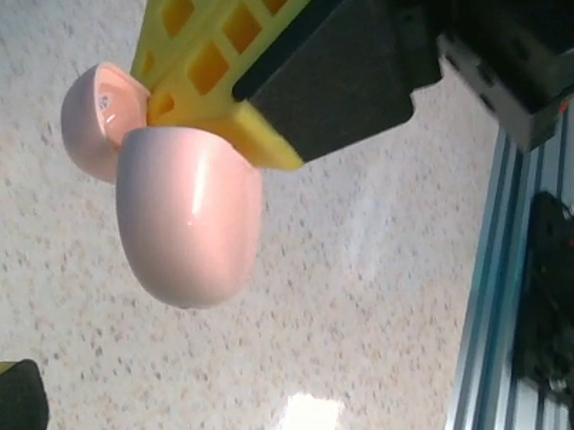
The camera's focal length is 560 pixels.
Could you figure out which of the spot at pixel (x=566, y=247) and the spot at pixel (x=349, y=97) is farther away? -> the spot at pixel (x=566, y=247)
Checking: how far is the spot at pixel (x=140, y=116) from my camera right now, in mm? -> 124 mm
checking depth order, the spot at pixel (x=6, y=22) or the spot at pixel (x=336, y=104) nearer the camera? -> the spot at pixel (x=336, y=104)
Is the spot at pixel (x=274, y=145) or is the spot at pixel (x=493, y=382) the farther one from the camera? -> the spot at pixel (x=493, y=382)
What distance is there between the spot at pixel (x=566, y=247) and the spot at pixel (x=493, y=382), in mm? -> 138 mm
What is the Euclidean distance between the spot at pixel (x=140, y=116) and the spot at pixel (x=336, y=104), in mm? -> 44 mm
